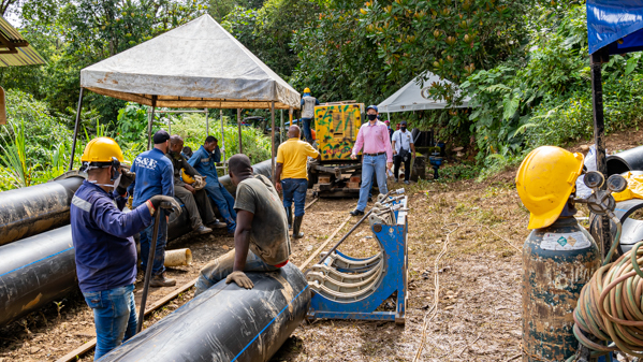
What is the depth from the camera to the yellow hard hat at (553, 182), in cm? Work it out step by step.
Edge pixels: (544, 145), (544, 227)
True size across the line of sight ≈ 32.7 cm
Apparent size = 227 − 145 = 82 px
Focal length ≈ 500 px
Depth = focal length × true size / apparent size = 500 × 32.7 / 82 = 199.4 cm
